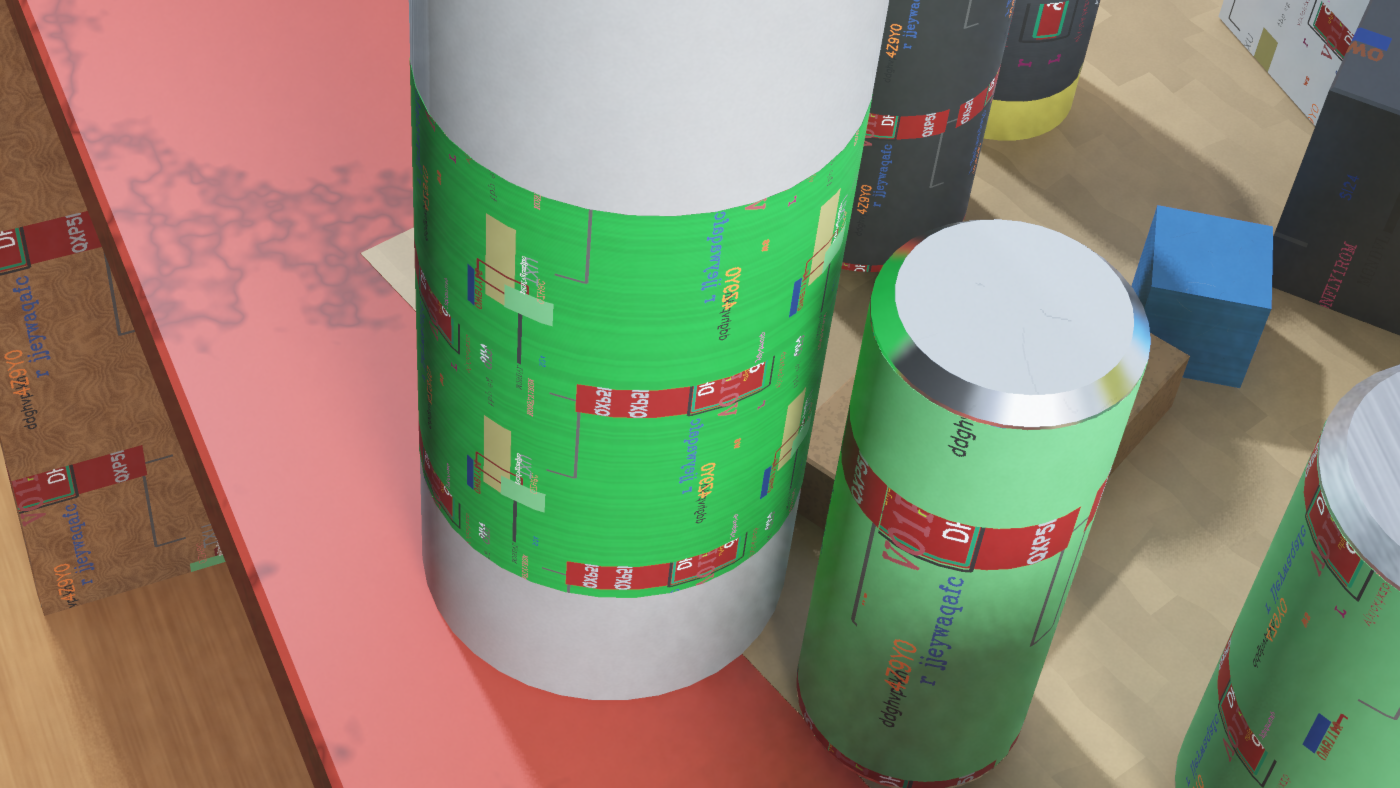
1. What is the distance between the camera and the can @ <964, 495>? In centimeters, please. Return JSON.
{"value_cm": 42.0}
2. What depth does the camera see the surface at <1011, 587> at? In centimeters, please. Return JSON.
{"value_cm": 44.2}
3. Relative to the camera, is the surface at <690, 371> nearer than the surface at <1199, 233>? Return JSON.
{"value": true}
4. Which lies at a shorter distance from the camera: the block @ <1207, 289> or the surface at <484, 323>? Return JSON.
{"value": "surface at <484, 323>"}
